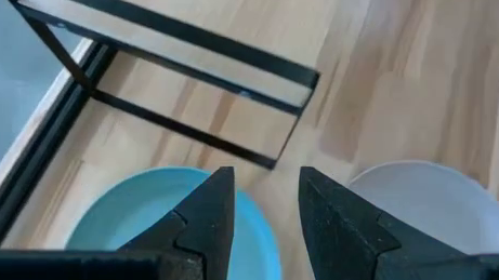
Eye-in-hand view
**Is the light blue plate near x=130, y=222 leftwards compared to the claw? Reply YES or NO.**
YES

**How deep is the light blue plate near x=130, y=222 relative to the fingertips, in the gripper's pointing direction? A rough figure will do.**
Around 17 centimetres to go.

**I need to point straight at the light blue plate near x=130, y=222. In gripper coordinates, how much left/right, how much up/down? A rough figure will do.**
The gripper should go 11 centimetres to the left and 14 centimetres down.

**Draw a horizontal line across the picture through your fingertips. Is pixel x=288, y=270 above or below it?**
Pixel x=288, y=270 appears below the fingertips in the picture.

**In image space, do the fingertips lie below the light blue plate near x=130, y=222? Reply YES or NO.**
NO.

